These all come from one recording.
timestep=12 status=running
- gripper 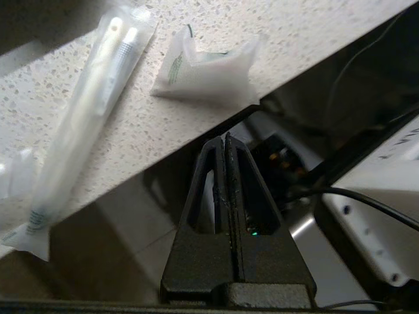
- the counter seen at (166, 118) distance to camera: 24.7 cm
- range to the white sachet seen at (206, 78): 25.0 cm
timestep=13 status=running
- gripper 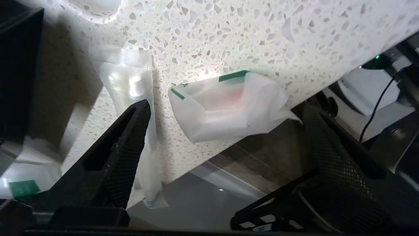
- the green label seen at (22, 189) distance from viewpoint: 27.7 cm
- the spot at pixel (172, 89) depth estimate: 15.3 cm
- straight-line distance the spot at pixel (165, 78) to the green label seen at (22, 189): 27.2 cm
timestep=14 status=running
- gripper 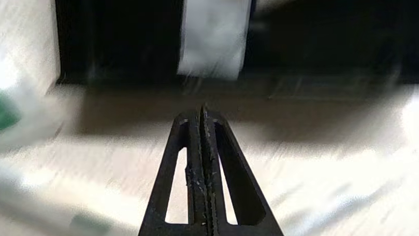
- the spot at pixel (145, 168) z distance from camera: 25.1 cm
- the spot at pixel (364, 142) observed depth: 23.4 cm
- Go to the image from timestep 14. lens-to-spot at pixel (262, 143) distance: 24.0 cm
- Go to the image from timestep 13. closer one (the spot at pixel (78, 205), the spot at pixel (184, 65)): the spot at pixel (78, 205)
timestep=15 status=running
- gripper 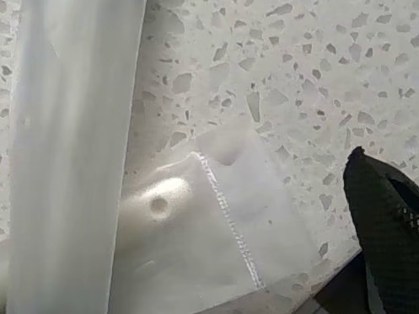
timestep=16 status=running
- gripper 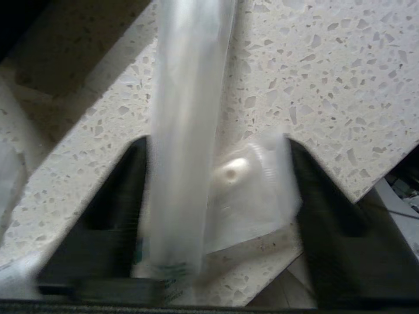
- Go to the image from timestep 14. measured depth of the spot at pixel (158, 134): 24.6 cm
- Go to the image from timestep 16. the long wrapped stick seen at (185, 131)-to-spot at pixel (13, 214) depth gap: 2.7 cm
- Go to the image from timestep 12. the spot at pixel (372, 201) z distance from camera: 28.0 cm
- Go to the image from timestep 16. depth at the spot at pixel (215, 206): 13.1 cm
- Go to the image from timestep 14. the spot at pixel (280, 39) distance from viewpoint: 21.6 cm
